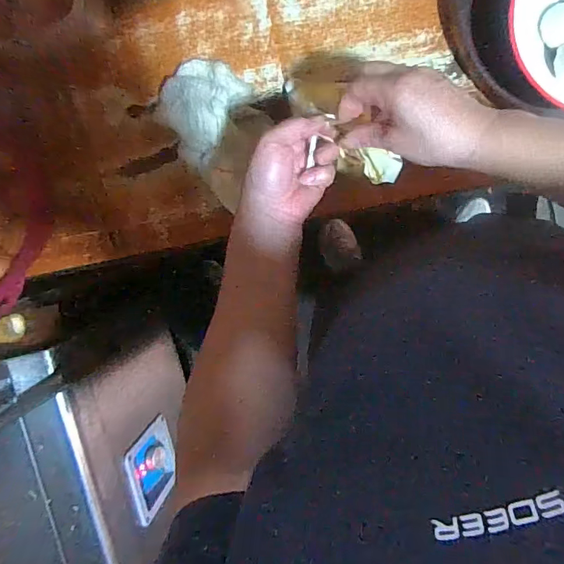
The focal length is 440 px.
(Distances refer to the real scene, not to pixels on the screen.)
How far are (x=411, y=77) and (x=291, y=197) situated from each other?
0.480 feet

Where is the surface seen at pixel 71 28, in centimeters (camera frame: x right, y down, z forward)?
(-27.0, -32.9, 54.9)

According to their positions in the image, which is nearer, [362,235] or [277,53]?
[362,235]

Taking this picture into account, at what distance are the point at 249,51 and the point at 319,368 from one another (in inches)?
16.11

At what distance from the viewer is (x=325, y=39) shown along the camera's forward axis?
0.519m

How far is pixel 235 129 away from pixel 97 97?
0.206m

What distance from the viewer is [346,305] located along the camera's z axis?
403 mm

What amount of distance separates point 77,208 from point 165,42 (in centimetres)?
26.2

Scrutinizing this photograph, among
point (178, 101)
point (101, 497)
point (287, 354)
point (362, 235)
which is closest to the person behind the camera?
point (287, 354)

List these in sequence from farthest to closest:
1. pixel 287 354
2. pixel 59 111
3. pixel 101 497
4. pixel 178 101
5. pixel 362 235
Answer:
pixel 101 497 → pixel 59 111 → pixel 178 101 → pixel 362 235 → pixel 287 354

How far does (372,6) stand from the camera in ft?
1.637

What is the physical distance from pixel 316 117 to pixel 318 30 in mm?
197

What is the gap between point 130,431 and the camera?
2.808 ft

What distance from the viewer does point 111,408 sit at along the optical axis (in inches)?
31.92

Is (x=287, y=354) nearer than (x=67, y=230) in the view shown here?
Yes

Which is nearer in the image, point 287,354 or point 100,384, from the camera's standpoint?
point 287,354

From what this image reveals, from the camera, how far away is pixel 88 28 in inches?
21.63

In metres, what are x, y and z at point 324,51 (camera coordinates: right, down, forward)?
(0.055, -0.294, 0.521)

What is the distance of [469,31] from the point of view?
454mm

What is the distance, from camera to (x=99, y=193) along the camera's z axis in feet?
2.066

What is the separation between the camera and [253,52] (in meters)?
0.539

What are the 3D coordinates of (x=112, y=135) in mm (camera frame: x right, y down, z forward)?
(-230, -204, 598)

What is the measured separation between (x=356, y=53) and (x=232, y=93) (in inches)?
6.42
